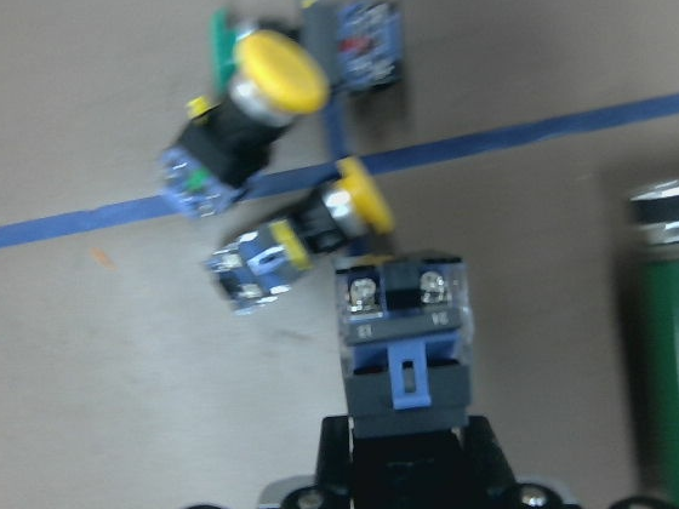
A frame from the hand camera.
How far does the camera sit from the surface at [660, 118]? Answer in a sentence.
I'd estimate 270 millimeters.
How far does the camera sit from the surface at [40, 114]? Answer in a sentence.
I'd estimate 261 millimeters.
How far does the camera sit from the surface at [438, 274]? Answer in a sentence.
I'd estimate 133 millimeters.
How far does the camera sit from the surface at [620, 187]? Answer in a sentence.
I'd estimate 274 millimeters.
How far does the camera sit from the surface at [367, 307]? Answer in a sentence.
I'd estimate 131 millimeters.
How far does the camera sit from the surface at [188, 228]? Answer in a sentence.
I'd estimate 270 millimeters.
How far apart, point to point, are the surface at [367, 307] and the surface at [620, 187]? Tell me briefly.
~200 millimeters
